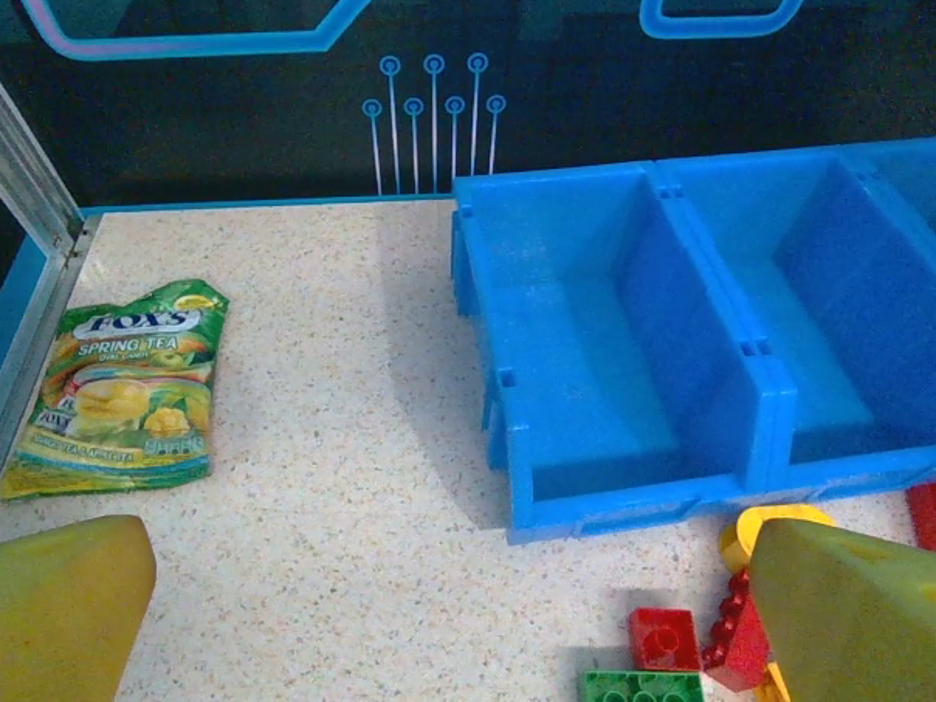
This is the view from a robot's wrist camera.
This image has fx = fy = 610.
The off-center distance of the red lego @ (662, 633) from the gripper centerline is 12.3 centimeters right.
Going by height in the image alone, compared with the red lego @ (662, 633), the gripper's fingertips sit higher.
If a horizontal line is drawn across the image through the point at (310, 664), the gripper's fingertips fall above it.
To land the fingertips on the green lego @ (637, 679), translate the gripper 10.5 centimeters right, 24.8 centimeters down and 14.0 centimeters forward.
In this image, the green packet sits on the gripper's left.
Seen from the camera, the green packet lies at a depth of 41.4 centimeters.
